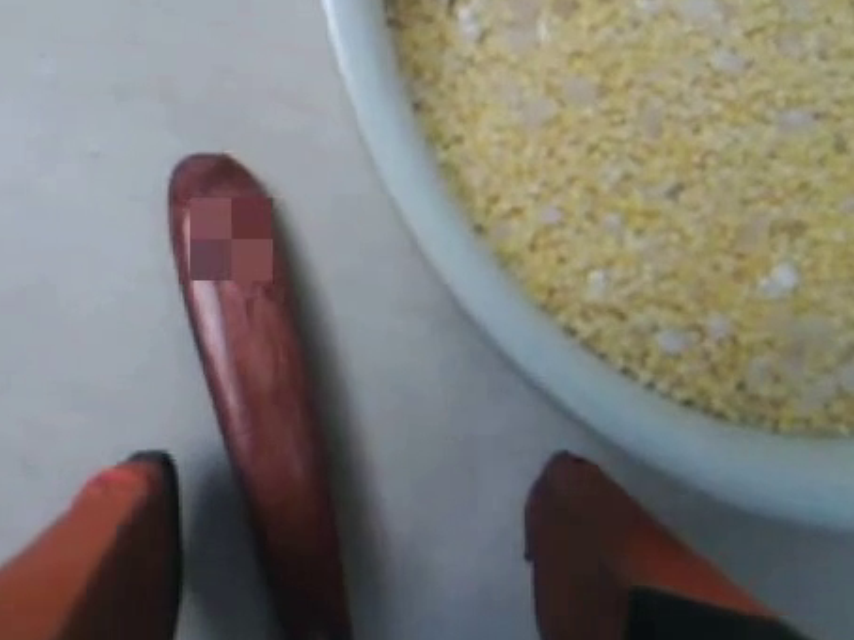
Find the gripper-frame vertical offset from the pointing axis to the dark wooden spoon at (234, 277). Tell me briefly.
About 2.8 centimetres up.

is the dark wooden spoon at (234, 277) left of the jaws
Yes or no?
Yes.

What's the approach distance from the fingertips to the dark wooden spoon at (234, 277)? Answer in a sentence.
That'd be 1.3 centimetres.

